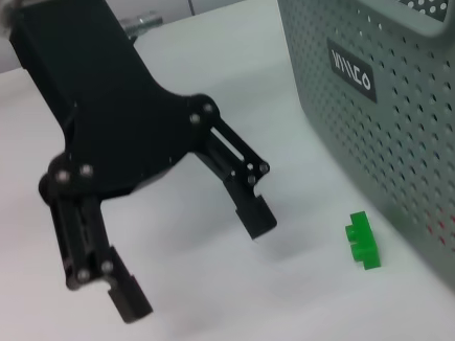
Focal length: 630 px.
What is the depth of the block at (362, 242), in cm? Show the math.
Physical span ≈ 3.3 cm
Edges: (354, 214), (370, 269)
Span in the image = √((370 - 354)² + (269 - 214)²) = 57 px
Distance from the camera = focal length × physical span / span in the image = 630 × 3.3 / 57 = 36.5 cm
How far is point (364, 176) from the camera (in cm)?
37.7
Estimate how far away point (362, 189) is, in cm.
39.6
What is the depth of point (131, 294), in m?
0.288
